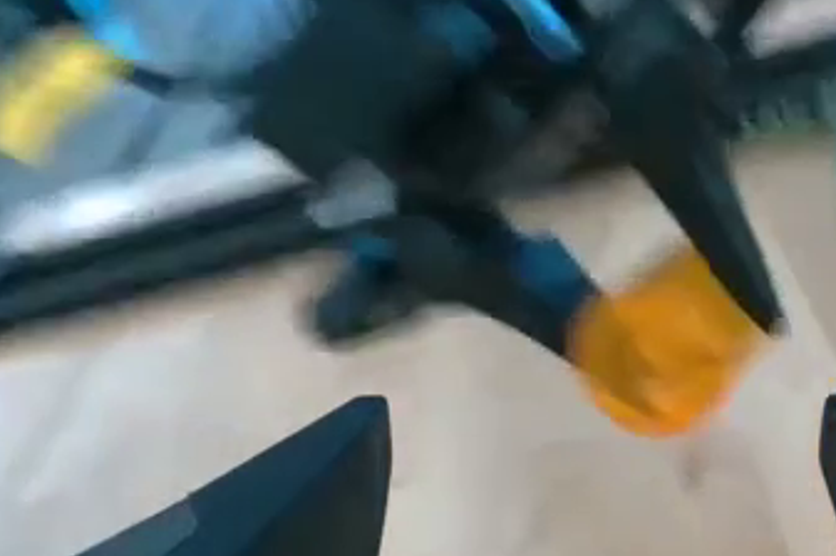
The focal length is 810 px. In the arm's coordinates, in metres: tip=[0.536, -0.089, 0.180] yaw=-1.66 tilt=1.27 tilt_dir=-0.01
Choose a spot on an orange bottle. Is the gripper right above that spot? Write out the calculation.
Orange bottle: pixel (668, 338)
Going straight down, the gripper lands: below the picture
Offset right in the picture ≈ 0.009 m
Offset up in the picture ≈ 0.085 m
Picture right, in the arm's axes = (cos(yaw), sin(yaw)) = (cos(-1.66), sin(-1.66)) = (-0.089, -0.996)
Picture up, in the arm's axes = (-sin(yaw), cos(yaw)) = (0.996, -0.089)
Move = offset right × picture right + offset up × picture up = 0.009 × (-0.089, -0.996) + 0.085 × (0.996, -0.089) = (0.084, -0.017) m
New position = tip + move = (0.536, -0.089) + (0.084, -0.017) = (0.620, -0.106) m
Distance to move = √(0.084² + (-0.017)²) = 0.086 m
Lined up (within 0.02 m)? 0.086 ≥ 0.02, so no
